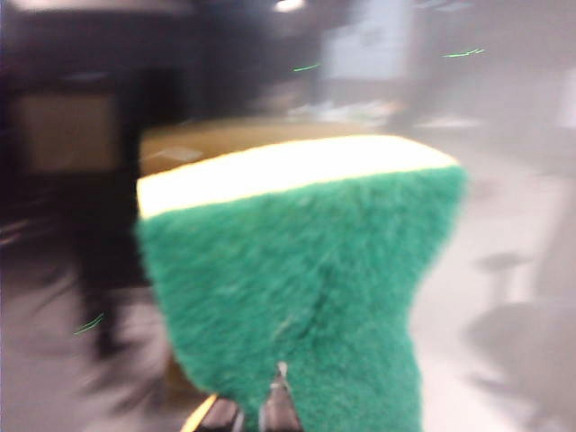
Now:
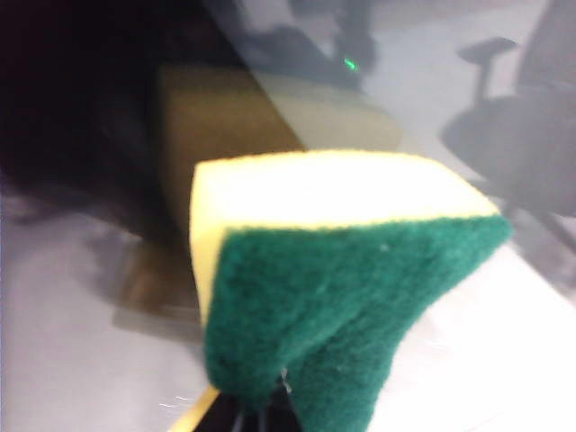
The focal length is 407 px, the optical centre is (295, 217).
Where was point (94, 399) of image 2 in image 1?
out of view
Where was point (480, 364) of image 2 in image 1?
out of view
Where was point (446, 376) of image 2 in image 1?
out of view
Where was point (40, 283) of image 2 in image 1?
out of view
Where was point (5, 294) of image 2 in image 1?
out of view
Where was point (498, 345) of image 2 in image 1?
out of view
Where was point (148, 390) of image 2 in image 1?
out of view
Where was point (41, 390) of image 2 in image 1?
out of view
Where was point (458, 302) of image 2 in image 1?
out of view
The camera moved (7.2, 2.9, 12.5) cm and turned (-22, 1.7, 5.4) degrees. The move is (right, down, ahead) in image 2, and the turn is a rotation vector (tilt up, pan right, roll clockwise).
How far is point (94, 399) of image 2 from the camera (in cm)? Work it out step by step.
Same point in image 1: out of view, so can't triangulate
Depth ≈ 47.2 cm
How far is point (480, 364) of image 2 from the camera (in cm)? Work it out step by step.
Same point in image 1: out of view, so can't triangulate
Depth ≈ 50.6 cm
